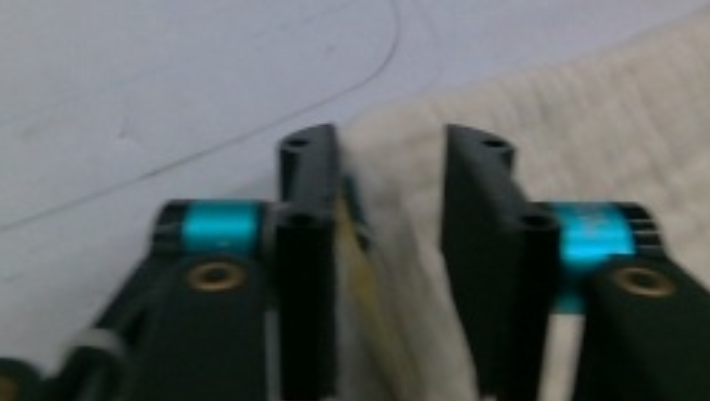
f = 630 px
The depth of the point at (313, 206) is 7.8 centimetres.
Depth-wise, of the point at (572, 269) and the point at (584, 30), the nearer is the point at (572, 269).
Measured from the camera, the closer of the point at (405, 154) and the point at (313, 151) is the point at (313, 151).
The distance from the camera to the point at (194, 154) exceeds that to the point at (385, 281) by 2.6 centimetres.
